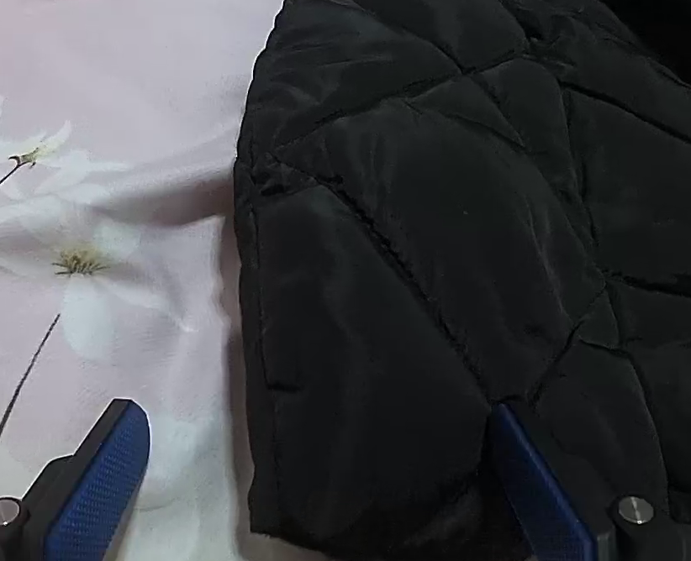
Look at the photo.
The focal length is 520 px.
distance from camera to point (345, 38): 6 inches
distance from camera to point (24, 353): 4 inches
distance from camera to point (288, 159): 5 inches
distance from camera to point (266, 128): 5 inches
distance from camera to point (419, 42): 7 inches
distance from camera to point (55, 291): 5 inches
